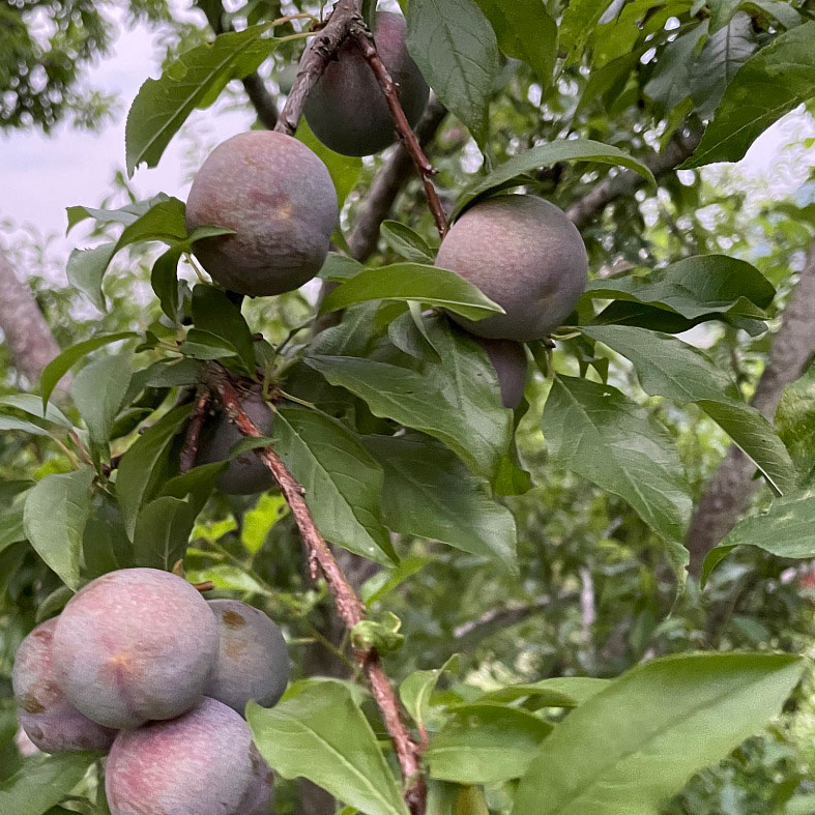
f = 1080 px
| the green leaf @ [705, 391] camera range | 32.5 centimetres |
